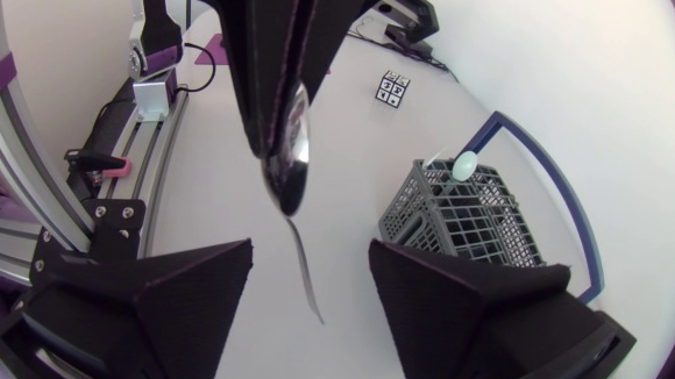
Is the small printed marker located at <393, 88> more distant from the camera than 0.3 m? Yes.
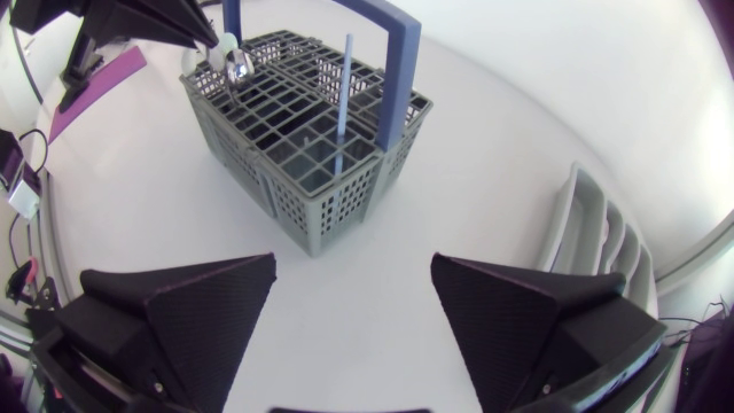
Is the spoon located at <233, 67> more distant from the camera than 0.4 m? No.
